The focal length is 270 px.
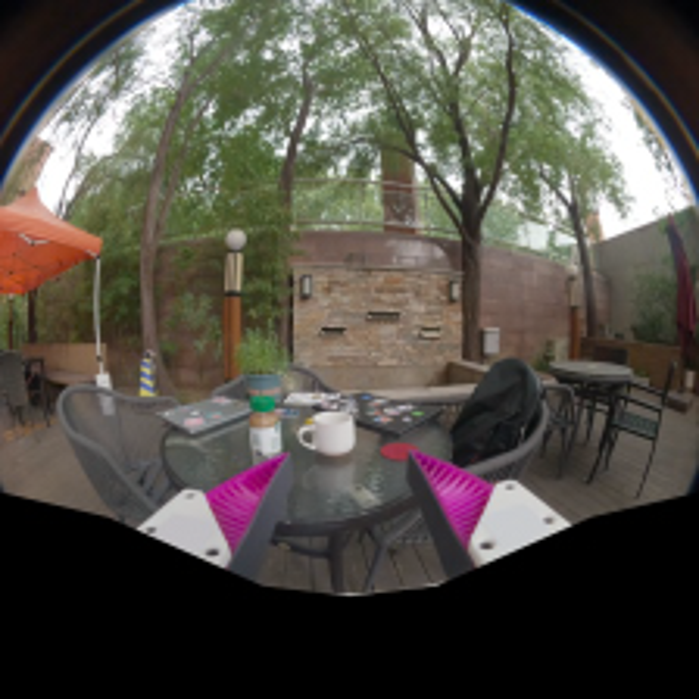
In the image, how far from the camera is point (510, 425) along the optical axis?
2.103 feet

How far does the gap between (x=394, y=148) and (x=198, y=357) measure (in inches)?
162.07

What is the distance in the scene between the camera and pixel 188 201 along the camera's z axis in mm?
2677

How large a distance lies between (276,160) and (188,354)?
275.1cm

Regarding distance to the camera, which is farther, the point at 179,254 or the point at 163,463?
the point at 179,254

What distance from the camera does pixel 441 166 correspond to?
3561 mm

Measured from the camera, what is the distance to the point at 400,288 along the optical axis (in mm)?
3985

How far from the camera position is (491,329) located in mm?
4316

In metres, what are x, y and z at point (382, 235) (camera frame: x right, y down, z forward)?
(0.482, -1.676, 3.803)

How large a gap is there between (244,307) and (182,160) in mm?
2324

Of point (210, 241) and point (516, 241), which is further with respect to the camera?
point (516, 241)

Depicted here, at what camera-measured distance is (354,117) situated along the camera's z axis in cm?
302.2

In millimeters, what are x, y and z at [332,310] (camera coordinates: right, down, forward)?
(-245, -535, 3820)

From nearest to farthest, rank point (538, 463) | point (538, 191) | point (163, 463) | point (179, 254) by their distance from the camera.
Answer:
point (163, 463)
point (538, 463)
point (179, 254)
point (538, 191)

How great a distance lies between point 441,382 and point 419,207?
2861mm

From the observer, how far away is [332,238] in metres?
3.67

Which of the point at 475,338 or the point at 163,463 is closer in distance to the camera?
the point at 163,463

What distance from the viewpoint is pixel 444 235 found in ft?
13.04

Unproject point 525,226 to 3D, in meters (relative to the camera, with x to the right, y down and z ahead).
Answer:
(3.509, -2.437, 4.184)

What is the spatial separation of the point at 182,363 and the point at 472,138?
222.78 inches

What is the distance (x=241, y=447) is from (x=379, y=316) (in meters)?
3.54

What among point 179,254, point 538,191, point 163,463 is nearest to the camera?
point 163,463

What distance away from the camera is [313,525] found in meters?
0.32
